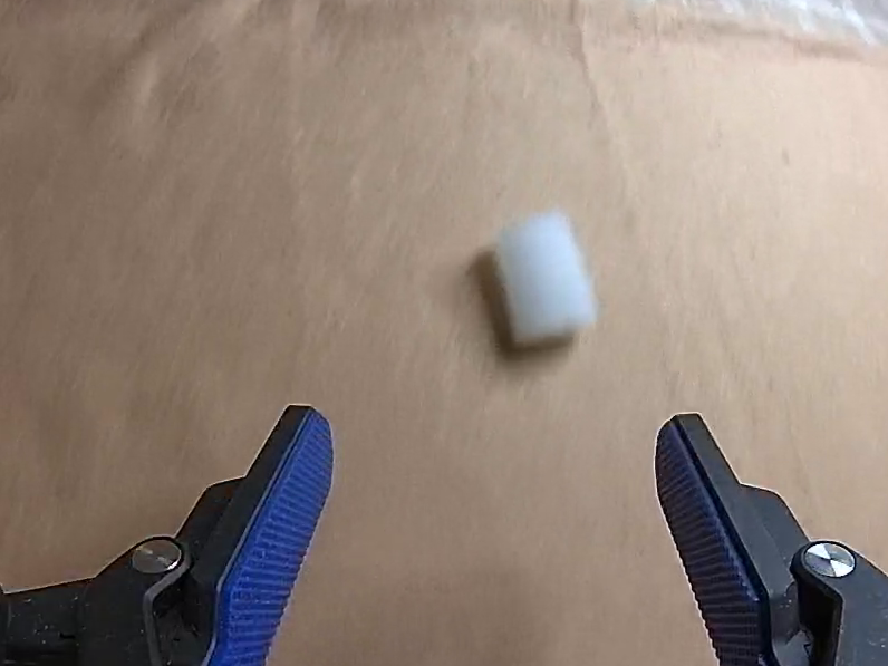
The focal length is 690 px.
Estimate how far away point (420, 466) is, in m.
0.145
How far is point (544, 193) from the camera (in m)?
0.190
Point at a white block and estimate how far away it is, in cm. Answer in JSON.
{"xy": [540, 295], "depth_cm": 16.4}
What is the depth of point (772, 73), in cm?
25.3
